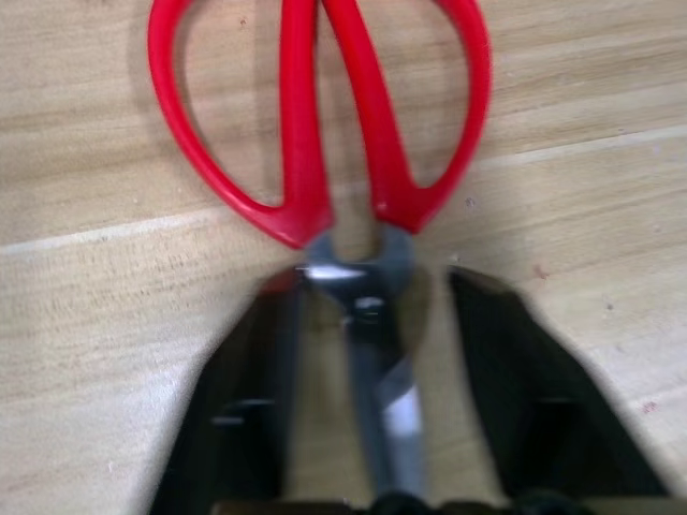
How far from the camera would you say the red-handled scissors at (302, 141) is in m? Round it. 0.11 m
What's the as-the-crow-flies distance from the red-handled scissors at (302, 141) to the point at (335, 328) in m? Round it. 0.05 m
distance the point at (58, 114) and the point at (62, 495)
Use m. Round it. 0.09 m
How far would I have to move to get from the point at (347, 74) to the point at (149, 339) in a straight line in m? Round it. 0.09 m
Please report the distance between the lens and the point at (62, 495). Use m. Round it. 0.10 m
The point at (347, 74) is how far from the camera in m? Round it. 0.12 m
Between the point at (175, 261) and the point at (62, 49), what's the distance in m? Round it. 0.06 m
What's the depth to the point at (149, 339) in m? Round it. 0.10 m
